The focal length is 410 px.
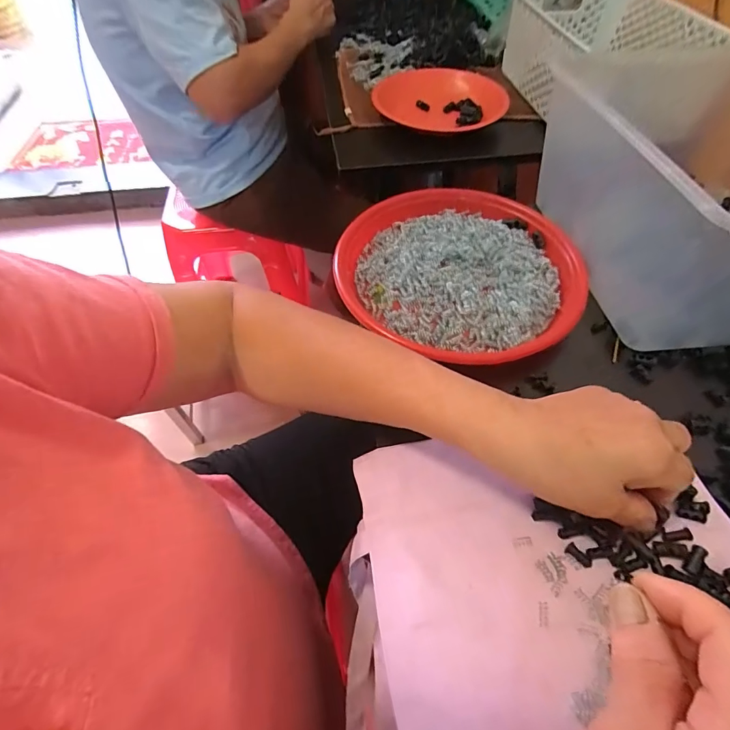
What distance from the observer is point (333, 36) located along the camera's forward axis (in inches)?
29.84

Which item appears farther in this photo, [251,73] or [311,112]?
[311,112]

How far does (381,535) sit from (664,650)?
160 mm

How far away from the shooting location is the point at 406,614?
25.6 cm

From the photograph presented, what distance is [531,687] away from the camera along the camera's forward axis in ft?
0.757

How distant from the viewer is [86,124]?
202.1 centimetres

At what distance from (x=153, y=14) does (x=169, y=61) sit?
52 mm

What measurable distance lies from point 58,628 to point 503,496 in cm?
25.9

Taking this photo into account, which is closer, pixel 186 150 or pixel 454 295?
pixel 454 295

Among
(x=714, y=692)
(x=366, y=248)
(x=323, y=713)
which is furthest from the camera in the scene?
(x=366, y=248)

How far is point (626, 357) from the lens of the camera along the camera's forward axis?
0.366m

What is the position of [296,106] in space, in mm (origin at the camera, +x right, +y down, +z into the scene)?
(-143, -539, 861)

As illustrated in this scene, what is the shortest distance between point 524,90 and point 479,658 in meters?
0.753

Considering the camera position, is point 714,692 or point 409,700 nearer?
point 714,692

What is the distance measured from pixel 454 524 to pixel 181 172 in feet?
2.792

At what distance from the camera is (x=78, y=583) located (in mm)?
169

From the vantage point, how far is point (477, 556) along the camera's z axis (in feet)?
0.902

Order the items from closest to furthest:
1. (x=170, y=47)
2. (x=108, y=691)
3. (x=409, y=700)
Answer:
(x=108, y=691)
(x=409, y=700)
(x=170, y=47)

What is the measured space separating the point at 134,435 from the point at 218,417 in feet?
3.244

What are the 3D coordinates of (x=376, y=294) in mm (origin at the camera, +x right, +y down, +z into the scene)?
(12, -70, 412)

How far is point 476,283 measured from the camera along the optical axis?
41.0cm

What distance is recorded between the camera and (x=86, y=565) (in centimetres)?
17.4

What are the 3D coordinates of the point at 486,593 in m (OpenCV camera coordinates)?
(0.078, 0.146, 0.263)
